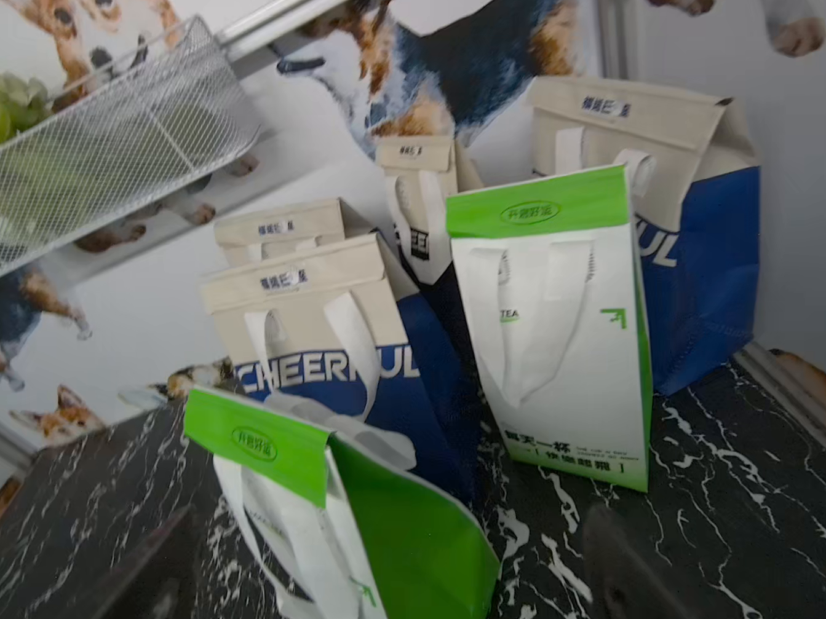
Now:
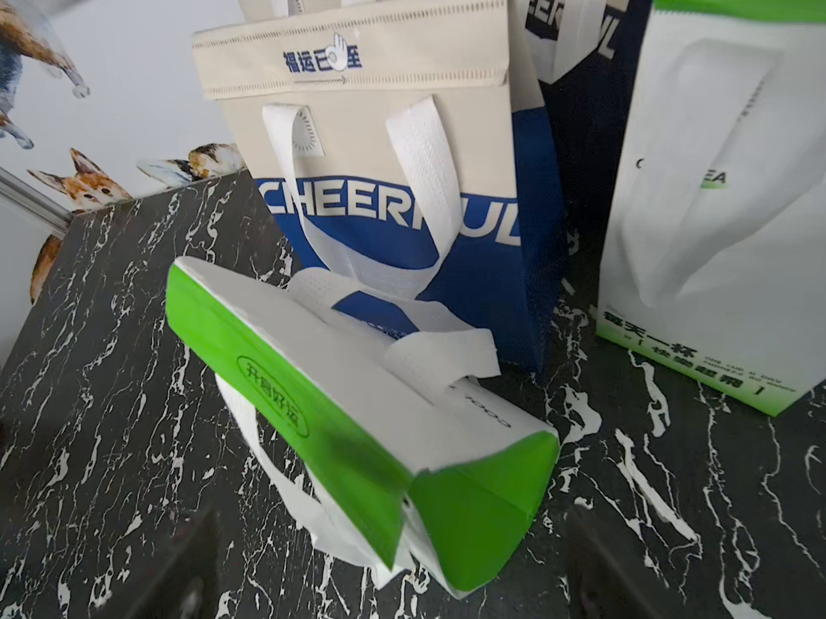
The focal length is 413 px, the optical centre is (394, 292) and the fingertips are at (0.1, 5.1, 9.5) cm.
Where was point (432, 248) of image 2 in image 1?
[364, 392]
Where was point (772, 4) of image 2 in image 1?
[494, 231]
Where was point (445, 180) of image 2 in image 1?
[364, 338]
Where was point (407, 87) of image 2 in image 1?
[333, 287]
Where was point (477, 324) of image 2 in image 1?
[397, 432]
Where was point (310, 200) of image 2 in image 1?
[276, 375]
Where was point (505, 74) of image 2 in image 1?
[383, 273]
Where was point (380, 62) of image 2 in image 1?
[317, 276]
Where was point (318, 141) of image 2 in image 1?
[282, 330]
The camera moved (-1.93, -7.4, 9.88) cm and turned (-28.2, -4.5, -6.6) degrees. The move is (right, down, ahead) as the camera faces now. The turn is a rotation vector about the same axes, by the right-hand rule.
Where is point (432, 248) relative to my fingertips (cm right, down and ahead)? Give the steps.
Same point in image 1: (364, 392)
Lens distortion: small, but non-square pixels can throw off triangulation
Estimated depth ≈ 26.1 cm
Right of the camera ≈ 2.4 cm
Down from the camera ≈ -2.6 cm
From the fingertips = (right, down, depth) − fingertips = (2.4, -2.6, 26.1) − (0.1, 5.1, 9.5) = (2.3, -7.7, 16.6) cm
Between the fingers? no
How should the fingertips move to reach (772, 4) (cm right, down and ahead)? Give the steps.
Same point in image 1: (494, 231)
Lens distortion: small
With the camera's turn undone = (494, 231) rotated by (28.2, 4.5, 6.6) degrees = (579, -1)
Parallax in x = 579 − 772 = -193 px
Pixels from centre = 579 − 394 = 185 px
Depth = (focal length × move right − pixels from centre × move ahead) / parallax = (413 × (-1.93) − 185 × 9.88) / (-193) = (-797.09 − 1827.8) / (-193) = -2624.89 / (-193) = 13.6 cm
Right of the camera ≈ 12.5 cm
Down from the camera ≈ -8.9 cm
From the fingertips = (right, down, depth) − fingertips = (12.5, -8.9, 13.6) − (0.1, 5.1, 9.5) = (12.4, -14.0, 4.1) cm
Between the fingers? no
